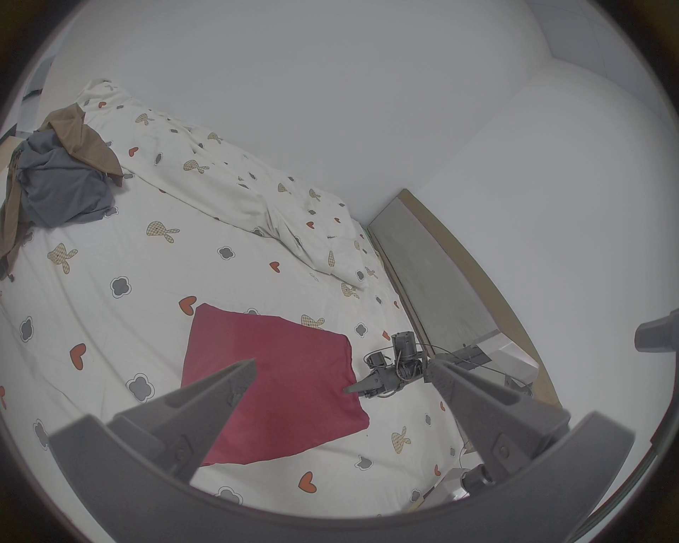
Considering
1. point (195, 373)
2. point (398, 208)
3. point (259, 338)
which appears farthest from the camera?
point (398, 208)

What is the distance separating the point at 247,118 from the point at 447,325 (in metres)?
1.376

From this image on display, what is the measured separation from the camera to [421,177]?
117.8 centimetres

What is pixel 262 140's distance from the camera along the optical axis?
30.60 inches

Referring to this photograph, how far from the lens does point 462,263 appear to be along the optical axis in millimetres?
808

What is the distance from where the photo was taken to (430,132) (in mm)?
926

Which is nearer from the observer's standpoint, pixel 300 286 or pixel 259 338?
pixel 259 338

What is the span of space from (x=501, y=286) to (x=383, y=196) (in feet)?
3.077

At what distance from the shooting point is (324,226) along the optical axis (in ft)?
2.744

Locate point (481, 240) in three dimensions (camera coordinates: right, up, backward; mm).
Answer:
(780, 177, -843)

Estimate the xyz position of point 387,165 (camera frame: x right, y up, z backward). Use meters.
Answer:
(0.308, 0.691, -1.065)

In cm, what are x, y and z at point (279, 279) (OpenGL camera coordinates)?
(-17.1, -2.0, -51.0)

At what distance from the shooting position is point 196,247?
38.8 centimetres

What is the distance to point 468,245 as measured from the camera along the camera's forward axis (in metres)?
0.899

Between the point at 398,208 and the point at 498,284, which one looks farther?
the point at 398,208

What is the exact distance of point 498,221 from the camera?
78.5cm

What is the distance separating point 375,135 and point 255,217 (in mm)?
853

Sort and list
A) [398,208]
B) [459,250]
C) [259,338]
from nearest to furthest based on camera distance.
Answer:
[259,338] < [459,250] < [398,208]

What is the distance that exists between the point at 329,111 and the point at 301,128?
171 mm

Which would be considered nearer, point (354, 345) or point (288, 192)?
point (354, 345)

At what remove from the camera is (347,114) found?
2.570 feet

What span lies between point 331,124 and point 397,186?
0.628 m

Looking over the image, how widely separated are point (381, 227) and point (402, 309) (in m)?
0.633
